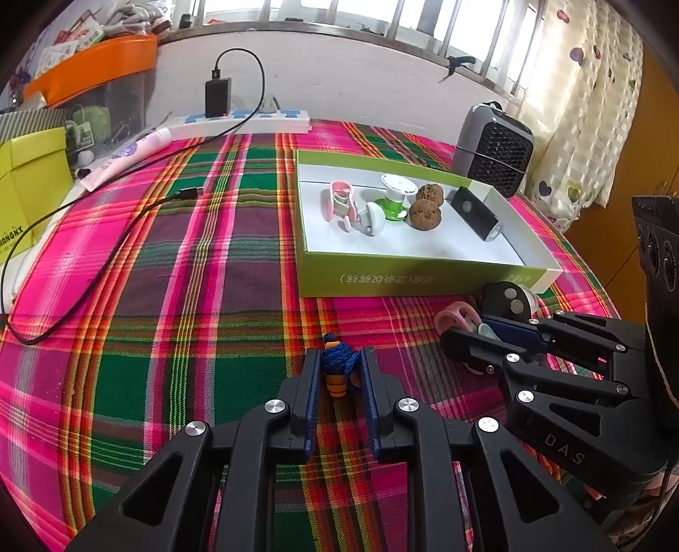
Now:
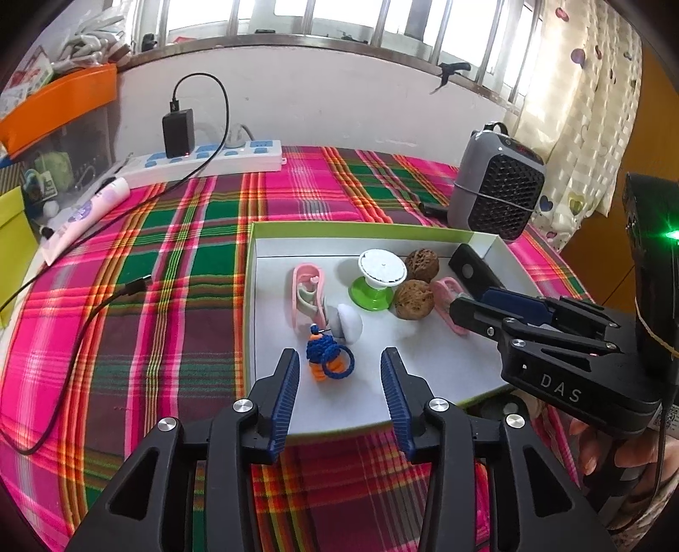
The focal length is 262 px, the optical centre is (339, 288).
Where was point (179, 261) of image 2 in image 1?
[227, 181]
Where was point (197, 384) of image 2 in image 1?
[245, 254]
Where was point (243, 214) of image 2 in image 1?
[280, 157]
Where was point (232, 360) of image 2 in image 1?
[278, 239]
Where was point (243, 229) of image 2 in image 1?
[281, 165]
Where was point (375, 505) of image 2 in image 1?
[404, 357]
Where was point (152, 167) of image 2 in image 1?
[192, 123]
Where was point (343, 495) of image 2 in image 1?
[375, 343]
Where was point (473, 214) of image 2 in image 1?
[471, 170]
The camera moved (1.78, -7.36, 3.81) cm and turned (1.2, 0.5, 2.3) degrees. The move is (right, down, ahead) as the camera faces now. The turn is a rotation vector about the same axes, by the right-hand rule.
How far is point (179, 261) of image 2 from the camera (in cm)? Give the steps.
Same point in image 1: (227, 181)
Lens distortion: too large to triangulate
Estimated depth ≈ 19.0 cm
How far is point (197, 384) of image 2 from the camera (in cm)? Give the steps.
Same point in image 1: (245, 254)
Lens distortion: too large to triangulate
Estimated depth ≈ 13.0 cm
